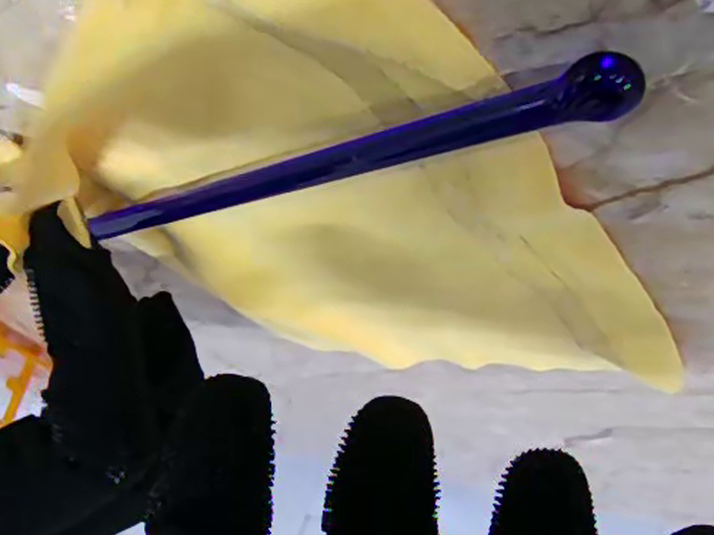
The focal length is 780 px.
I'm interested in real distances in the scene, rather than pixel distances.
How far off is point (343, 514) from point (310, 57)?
70mm

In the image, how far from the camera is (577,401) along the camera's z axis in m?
0.259

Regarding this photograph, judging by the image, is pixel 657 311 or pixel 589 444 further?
pixel 589 444

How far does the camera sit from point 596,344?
8.00 inches

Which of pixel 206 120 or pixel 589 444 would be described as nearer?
pixel 206 120

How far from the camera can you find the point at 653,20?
103mm

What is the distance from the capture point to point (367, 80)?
0.411 ft

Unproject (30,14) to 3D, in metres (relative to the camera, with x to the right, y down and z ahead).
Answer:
(-0.056, -0.042, 0.139)

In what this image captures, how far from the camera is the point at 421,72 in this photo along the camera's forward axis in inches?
4.77

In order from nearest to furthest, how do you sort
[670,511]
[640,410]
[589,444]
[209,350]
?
1. [640,410]
2. [589,444]
3. [209,350]
4. [670,511]

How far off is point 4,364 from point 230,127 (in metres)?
0.371

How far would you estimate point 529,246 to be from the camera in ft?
0.536

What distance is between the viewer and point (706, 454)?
0.274 metres

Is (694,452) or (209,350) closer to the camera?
(694,452)

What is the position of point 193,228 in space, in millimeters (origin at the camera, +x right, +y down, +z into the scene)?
(-40, -9, 194)

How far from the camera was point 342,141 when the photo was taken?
0.141 meters

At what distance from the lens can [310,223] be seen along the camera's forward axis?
17.8 centimetres

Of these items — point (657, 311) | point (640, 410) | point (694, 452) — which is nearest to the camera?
point (657, 311)

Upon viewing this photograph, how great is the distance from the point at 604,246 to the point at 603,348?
5.7 centimetres

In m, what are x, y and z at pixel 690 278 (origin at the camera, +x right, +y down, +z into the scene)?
(0.066, 0.003, 0.159)

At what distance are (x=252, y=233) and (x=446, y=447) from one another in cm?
25.2

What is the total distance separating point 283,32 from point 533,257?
7.4 cm

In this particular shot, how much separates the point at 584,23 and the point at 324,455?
1.639 feet
